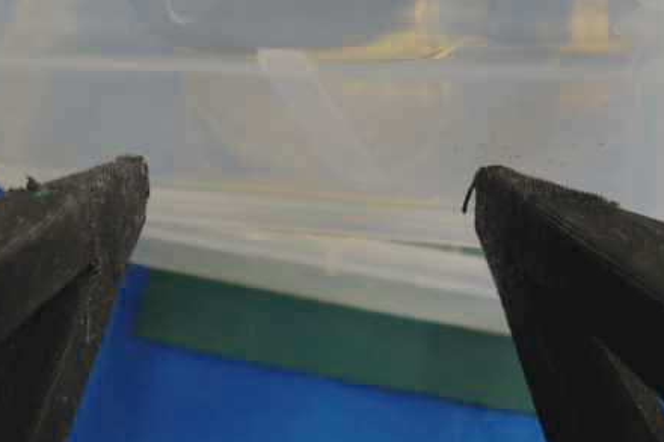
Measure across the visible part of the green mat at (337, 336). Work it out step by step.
Real size ≈ 2.2 cm
Edge pixels: (330, 378), (343, 307)
Size in the image = √((343 - 330)² + (378 - 307)²) = 72 px
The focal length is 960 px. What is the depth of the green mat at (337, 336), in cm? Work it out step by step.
Depth = focal length · real size / size in the image = 960 · 2.2 / 72 = 29.3 cm
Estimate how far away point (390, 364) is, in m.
0.29
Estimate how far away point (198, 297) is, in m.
0.30
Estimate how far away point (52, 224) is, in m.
0.12
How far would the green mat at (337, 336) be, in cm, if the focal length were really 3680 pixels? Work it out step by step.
Depth = focal length · real size / size in the image = 3680 · 2.2 / 72 = 112.4 cm
